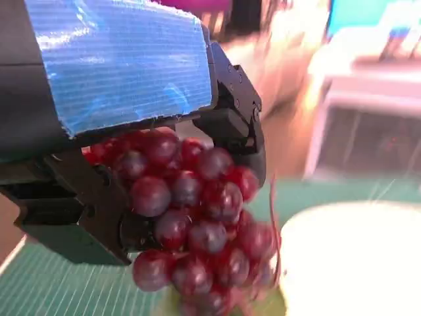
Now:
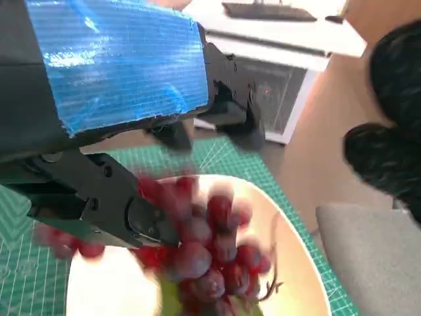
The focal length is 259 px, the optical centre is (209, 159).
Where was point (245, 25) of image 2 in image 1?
[372, 75]
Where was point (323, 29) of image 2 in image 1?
out of view
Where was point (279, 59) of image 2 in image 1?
[417, 107]
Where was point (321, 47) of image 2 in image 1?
out of view
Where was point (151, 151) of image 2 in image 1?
[301, 187]
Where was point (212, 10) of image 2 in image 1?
[334, 64]
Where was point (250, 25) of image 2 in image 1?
[379, 74]
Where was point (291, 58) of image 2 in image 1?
out of view
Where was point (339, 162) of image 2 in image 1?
out of view
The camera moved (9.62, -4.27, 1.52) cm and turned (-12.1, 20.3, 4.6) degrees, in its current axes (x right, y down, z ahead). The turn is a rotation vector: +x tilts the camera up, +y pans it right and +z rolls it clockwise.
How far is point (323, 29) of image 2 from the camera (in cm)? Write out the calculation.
Match in image 1: out of view, so can't triangulate
Estimated depth ≈ 120.4 cm
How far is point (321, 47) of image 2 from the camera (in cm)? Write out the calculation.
Match in image 1: out of view, so can't triangulate
Estimated depth ≈ 111.8 cm
